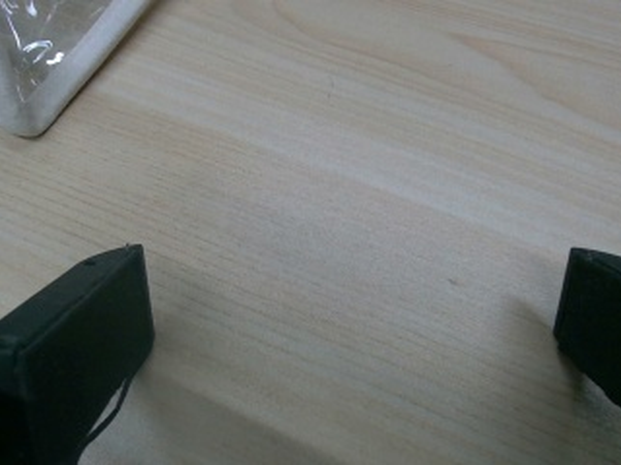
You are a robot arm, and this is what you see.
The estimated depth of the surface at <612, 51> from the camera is 14.0 cm.
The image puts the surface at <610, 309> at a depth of 7.1 cm.
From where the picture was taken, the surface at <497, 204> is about 11.2 cm away.
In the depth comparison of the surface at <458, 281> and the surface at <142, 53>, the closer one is the surface at <458, 281>.
